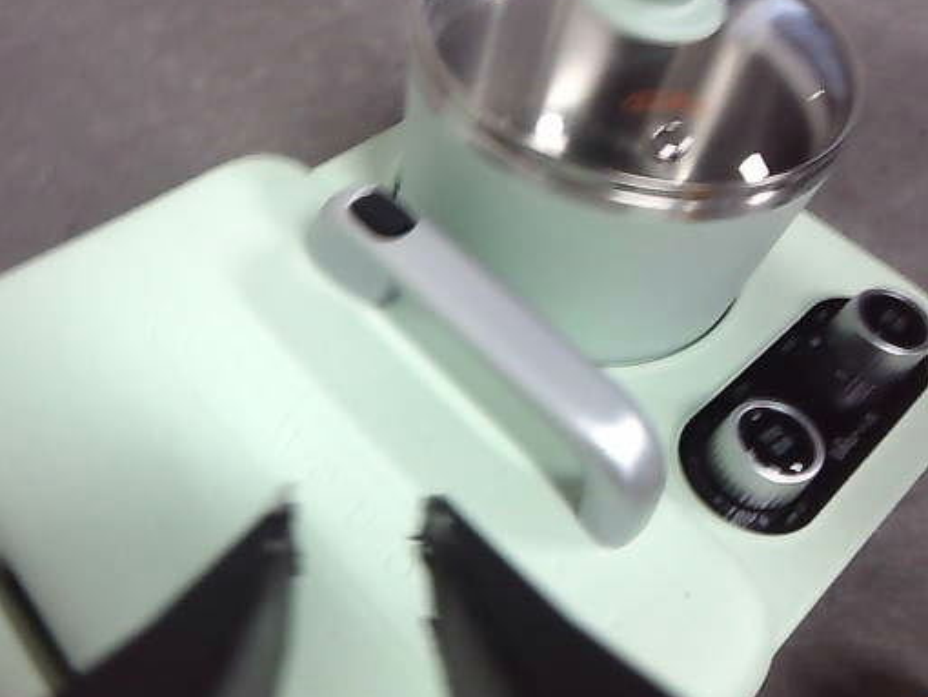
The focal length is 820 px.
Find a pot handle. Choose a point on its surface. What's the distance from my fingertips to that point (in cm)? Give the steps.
Where the fingertips would meet: at (367, 525), depth ≈ 12.3 cm
Pot handle: at (386, 253), depth ≈ 25.9 cm
Ahead = object depth − fingertip depth = 25.9 − 12.3 = 13.6 cm
Right of the fingertips ≈ 0.7 cm
Down from the fingertips ≈ -5.3 cm
Total distance = √(ahead² + right² + down²) = √(13.6² + 0.7² + (-5.3)²) = 14.6 cm
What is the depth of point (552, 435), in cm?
24.7
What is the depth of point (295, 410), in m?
0.267
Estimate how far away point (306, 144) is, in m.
0.469
